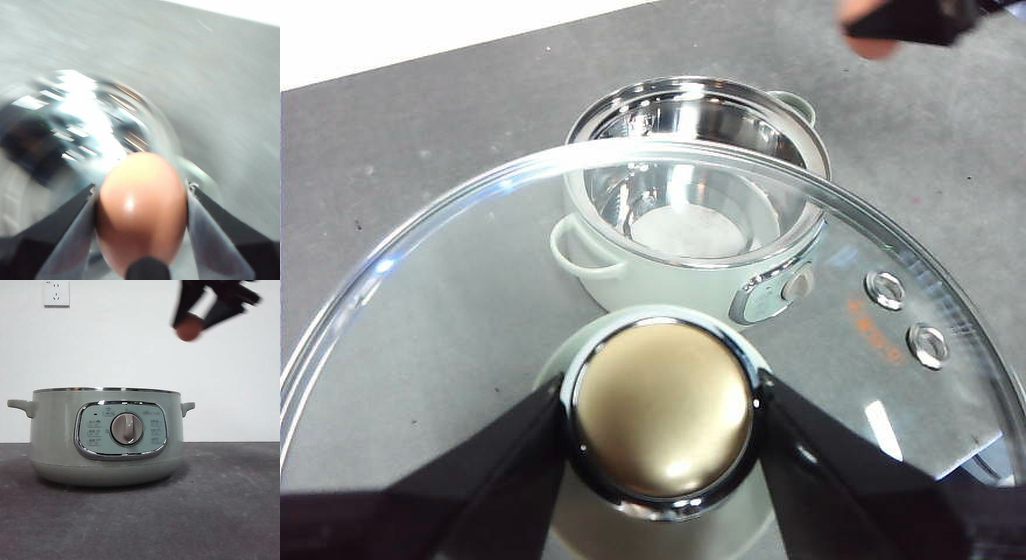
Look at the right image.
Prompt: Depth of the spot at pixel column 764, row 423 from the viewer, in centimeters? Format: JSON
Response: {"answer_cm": 11.2}

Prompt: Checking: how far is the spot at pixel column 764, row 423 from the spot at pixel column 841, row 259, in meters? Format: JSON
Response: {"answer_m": 0.500}

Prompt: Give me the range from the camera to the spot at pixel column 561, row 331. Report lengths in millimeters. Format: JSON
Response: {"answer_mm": 517}

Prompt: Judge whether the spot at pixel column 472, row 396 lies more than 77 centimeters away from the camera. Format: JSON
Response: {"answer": false}

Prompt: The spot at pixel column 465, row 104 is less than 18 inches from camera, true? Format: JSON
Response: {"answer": false}

